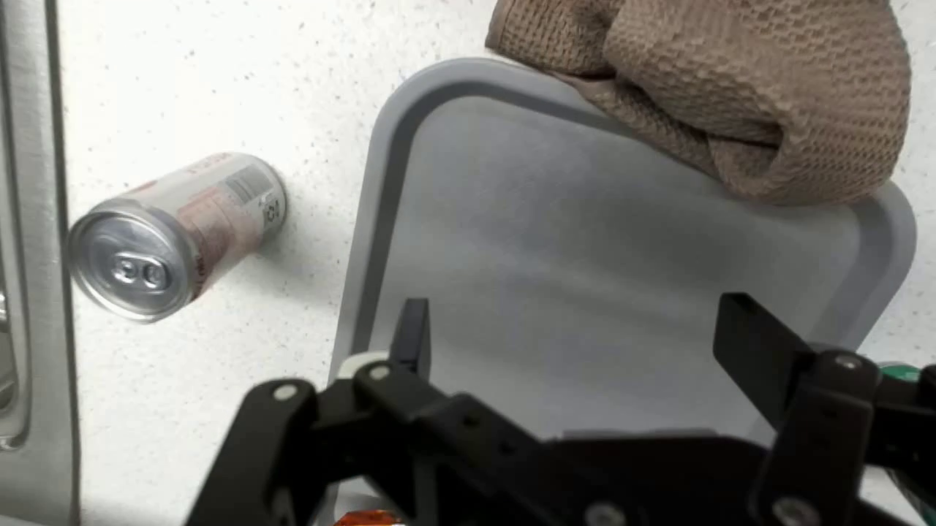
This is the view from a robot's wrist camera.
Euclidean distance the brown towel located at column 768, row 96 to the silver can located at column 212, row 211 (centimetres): 24.0
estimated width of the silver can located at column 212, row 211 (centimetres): 5.5
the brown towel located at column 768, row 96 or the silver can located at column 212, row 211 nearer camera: brown towel
